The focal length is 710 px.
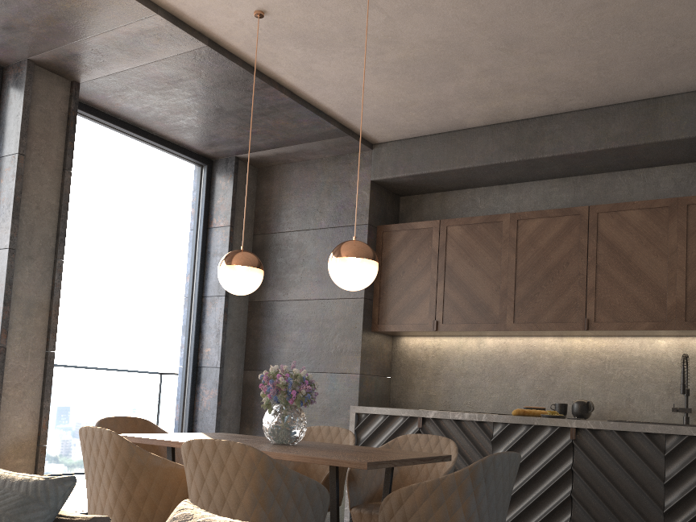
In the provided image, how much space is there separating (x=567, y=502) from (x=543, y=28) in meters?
2.83

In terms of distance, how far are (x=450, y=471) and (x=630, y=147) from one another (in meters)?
2.60

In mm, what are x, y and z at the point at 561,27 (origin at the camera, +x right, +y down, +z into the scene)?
(1152, -1246, 3961)

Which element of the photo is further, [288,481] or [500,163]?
[500,163]

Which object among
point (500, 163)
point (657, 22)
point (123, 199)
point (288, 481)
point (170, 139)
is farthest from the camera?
point (170, 139)

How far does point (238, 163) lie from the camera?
6.23m

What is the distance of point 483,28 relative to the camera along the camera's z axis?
13.2 ft

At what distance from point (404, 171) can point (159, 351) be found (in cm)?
242

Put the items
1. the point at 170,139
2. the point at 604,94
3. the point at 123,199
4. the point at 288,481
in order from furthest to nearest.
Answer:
the point at 170,139 > the point at 123,199 > the point at 604,94 > the point at 288,481

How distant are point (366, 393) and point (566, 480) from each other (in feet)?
5.72

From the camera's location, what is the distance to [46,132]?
15.6ft

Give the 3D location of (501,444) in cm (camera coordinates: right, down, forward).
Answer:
(104, 124, 470)

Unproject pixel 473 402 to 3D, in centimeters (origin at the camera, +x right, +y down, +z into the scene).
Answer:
(98, 110, 546)

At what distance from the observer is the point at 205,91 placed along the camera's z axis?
4.96 meters

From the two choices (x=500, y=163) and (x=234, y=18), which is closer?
(x=234, y=18)

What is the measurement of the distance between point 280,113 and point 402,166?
1042mm

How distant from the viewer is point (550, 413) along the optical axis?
4705 mm

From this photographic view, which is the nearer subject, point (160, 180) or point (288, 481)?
point (288, 481)

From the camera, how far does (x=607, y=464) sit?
4306mm

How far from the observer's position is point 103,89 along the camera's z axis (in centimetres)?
504

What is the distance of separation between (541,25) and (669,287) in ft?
6.06

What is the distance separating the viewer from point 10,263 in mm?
4413

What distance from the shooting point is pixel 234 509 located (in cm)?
248
